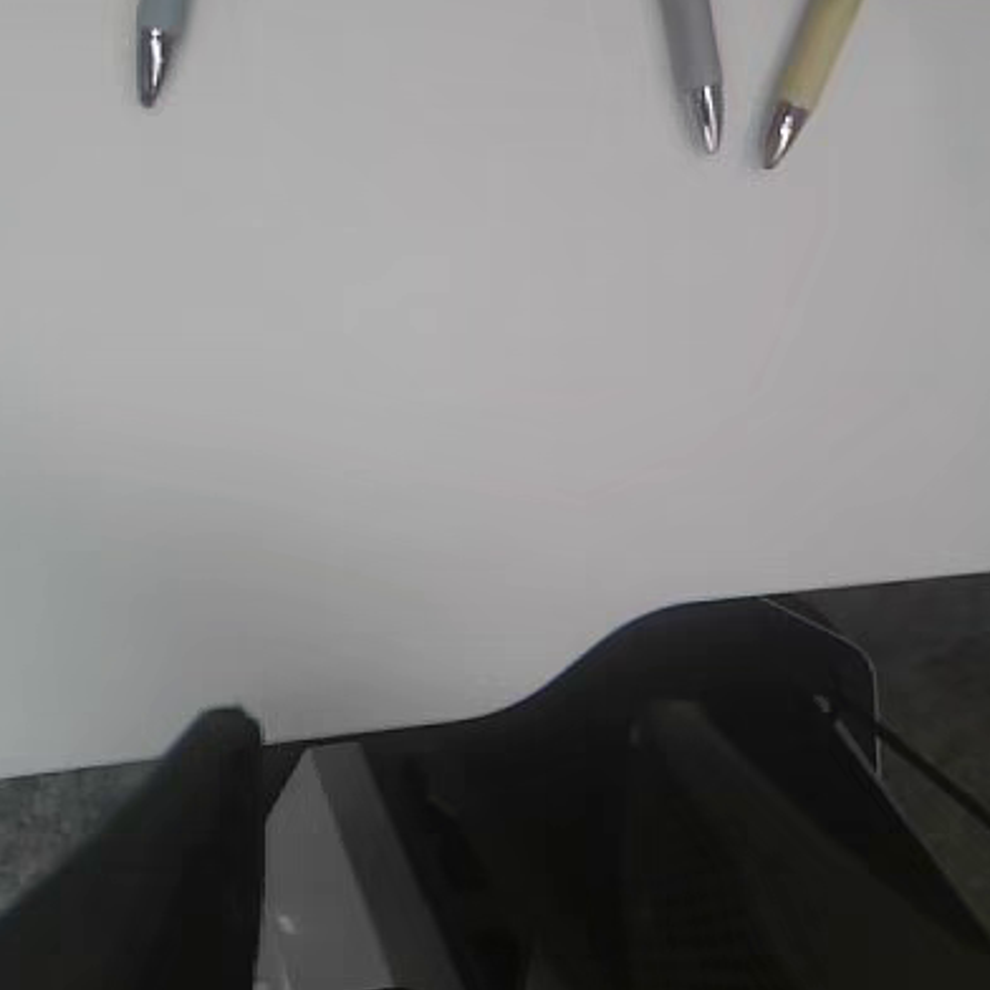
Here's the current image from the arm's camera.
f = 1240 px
1. left or right: gripper position relative to the grey pen located at (x=695, y=23) in the image?
Left
2. Where the beige pen located at (x=832, y=16) currently is, that's where the grey pen located at (x=695, y=23) should go; what's the move in the camera's left/right, up/down and forward/back directions? Report lengths in inches.
Right 1.4 in; up 0.2 in; forward 0.3 in
